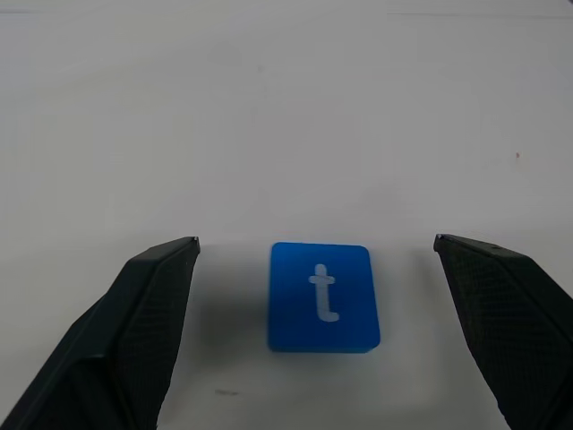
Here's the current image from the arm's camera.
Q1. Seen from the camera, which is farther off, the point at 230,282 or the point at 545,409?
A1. point at 230,282

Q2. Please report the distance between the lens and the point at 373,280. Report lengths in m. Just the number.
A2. 0.120

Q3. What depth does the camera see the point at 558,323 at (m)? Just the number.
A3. 0.060

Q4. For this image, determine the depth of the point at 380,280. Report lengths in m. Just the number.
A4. 0.119

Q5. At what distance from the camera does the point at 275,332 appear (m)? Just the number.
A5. 0.099

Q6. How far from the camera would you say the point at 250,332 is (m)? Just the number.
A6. 0.106

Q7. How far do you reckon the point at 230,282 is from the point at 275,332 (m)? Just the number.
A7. 0.023

